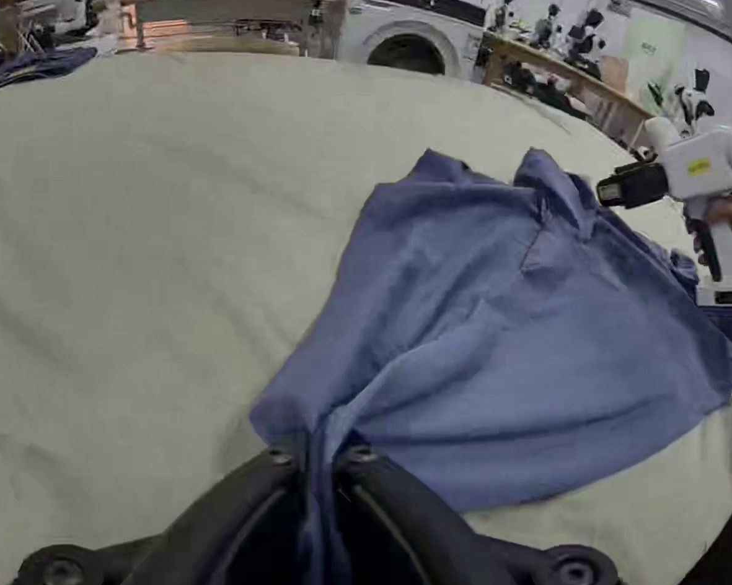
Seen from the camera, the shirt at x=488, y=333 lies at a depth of 210 millimetres.
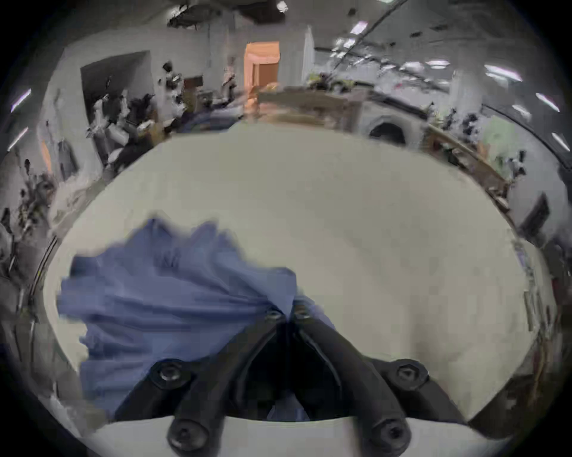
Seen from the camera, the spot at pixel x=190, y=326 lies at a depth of 131 millimetres.
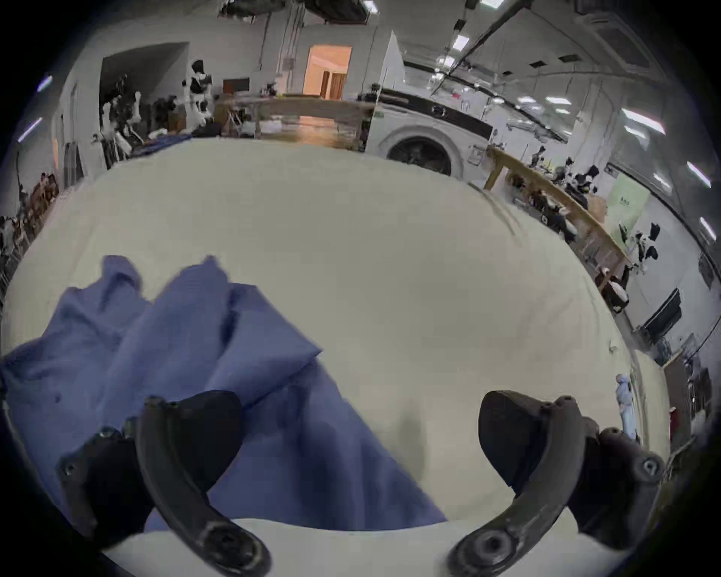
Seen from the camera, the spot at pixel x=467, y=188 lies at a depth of 572 millimetres.
